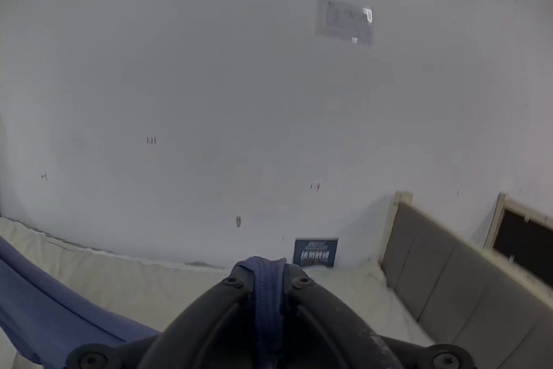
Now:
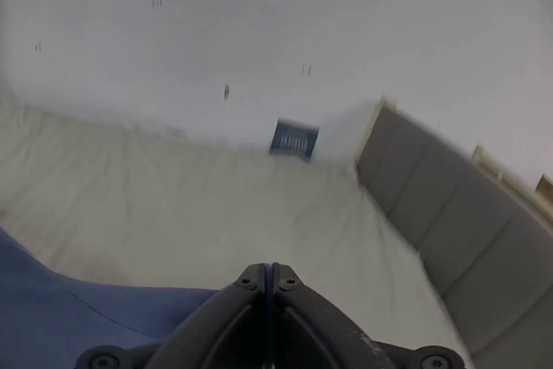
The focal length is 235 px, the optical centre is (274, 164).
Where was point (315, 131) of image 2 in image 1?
[334, 240]
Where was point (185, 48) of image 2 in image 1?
[189, 184]
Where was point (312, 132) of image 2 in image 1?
[332, 241]
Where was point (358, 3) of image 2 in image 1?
[352, 101]
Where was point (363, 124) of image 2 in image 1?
[380, 220]
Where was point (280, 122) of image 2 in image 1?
[297, 241]
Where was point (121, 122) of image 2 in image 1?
[140, 260]
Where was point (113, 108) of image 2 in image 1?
[130, 243]
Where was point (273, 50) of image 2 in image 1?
[277, 173]
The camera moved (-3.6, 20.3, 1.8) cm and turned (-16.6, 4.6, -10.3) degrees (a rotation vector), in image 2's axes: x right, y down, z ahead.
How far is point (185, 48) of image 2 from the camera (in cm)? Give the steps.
In image 1: (189, 184)
Lens distortion: too large to triangulate
Depth: about 75.7 cm
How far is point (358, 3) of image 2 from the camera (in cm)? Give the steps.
In image 1: (352, 101)
Lens distortion: too large to triangulate
Depth: about 73.0 cm
